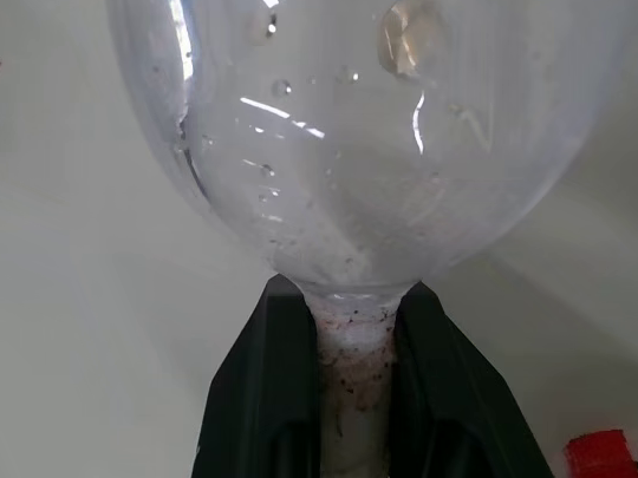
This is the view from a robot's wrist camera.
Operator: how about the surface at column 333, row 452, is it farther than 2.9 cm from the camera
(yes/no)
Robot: yes
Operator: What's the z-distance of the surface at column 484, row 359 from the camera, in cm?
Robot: 6.8 cm
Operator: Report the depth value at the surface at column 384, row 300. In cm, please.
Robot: 7.1 cm
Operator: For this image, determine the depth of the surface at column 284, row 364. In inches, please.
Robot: 2.5 in
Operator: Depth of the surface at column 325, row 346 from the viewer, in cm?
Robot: 7.1 cm
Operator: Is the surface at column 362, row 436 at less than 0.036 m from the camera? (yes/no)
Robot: no
